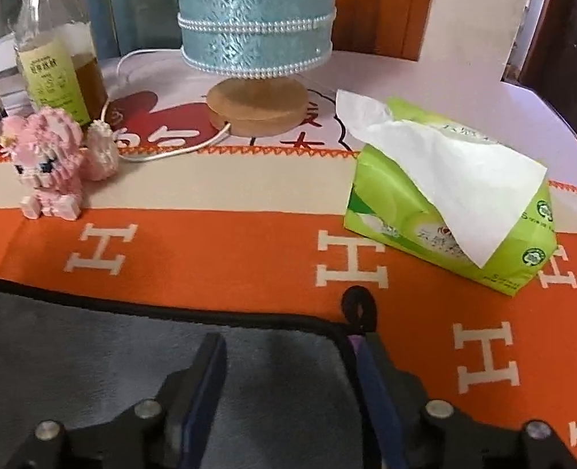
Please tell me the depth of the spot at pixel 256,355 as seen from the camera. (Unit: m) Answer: approx. 0.173 meters
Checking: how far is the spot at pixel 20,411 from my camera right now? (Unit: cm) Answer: approx. 13.9 centimeters
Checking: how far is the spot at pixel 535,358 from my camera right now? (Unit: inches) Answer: approx. 7.1 inches
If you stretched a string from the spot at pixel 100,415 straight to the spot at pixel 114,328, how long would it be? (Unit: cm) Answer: approx. 5.2 centimeters
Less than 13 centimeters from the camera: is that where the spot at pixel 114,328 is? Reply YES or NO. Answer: NO
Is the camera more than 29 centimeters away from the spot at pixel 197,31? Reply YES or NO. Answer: NO
